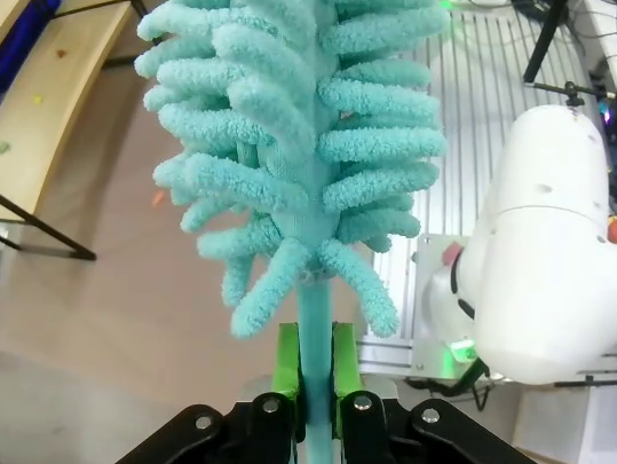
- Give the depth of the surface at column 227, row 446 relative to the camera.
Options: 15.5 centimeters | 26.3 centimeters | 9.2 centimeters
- 9.2 centimeters
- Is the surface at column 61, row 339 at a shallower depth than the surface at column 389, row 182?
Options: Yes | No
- No
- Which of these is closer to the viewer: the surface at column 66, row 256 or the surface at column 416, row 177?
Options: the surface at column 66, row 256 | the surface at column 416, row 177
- the surface at column 416, row 177
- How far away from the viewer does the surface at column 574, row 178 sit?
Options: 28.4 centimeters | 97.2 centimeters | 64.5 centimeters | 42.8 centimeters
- 28.4 centimeters
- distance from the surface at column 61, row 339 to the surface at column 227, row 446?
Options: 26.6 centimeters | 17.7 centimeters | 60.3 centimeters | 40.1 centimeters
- 60.3 centimeters
